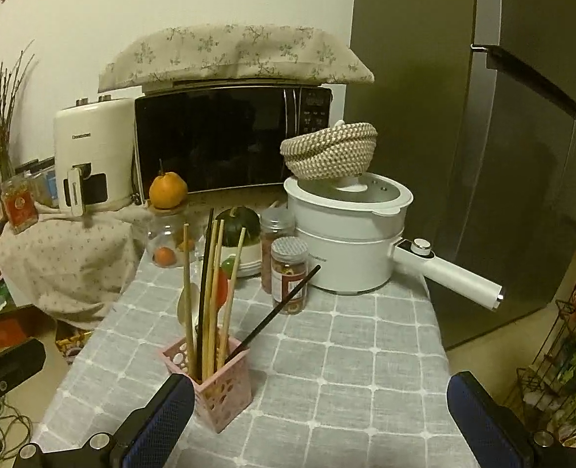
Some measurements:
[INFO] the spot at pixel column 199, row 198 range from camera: 0.705 m
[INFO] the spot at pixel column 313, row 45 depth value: 0.580 m
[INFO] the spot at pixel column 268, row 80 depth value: 0.615 m
